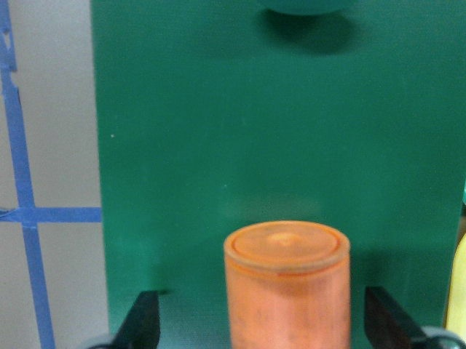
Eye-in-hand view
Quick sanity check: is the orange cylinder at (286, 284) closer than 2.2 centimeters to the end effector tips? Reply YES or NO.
NO.

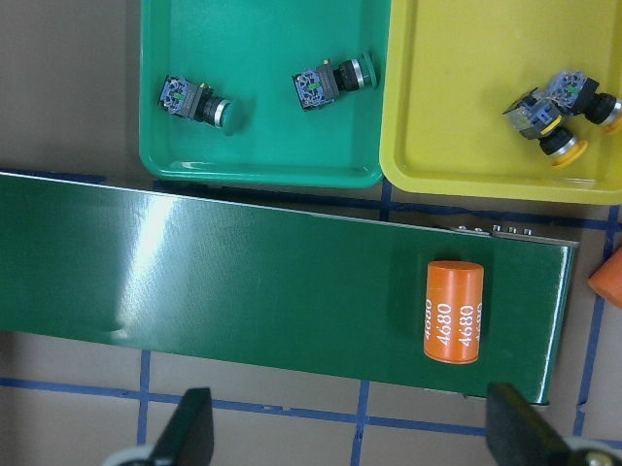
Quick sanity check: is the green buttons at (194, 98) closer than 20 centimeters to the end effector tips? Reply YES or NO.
NO.

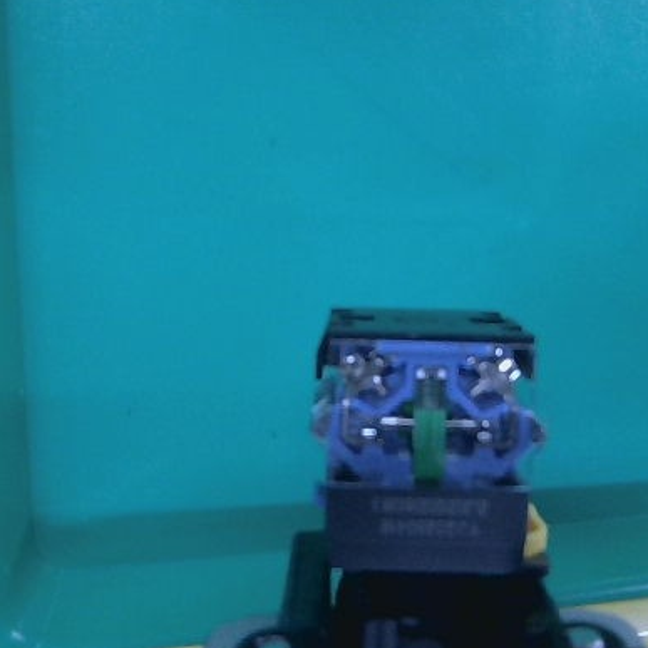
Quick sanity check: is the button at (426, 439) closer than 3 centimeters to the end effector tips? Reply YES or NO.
NO.

